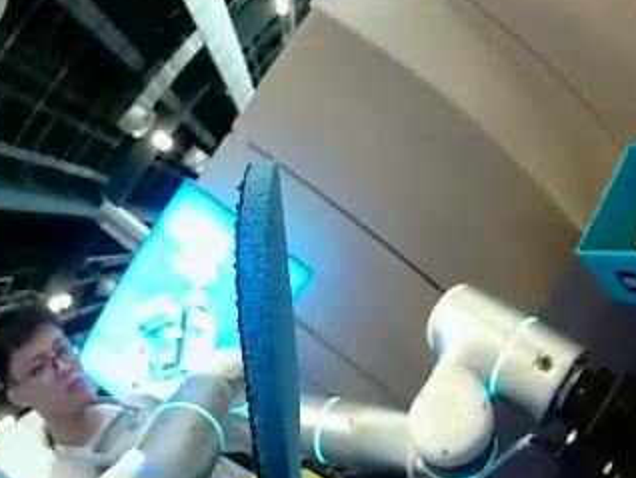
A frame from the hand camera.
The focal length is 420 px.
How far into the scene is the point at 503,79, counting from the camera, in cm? around 173.4 cm
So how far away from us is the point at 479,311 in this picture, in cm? around 45.6 cm
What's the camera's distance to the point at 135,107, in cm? around 633.8 cm
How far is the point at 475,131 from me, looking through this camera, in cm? around 164.1 cm
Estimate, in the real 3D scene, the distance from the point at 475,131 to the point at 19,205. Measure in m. around 6.337 m
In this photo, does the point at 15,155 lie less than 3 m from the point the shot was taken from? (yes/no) no
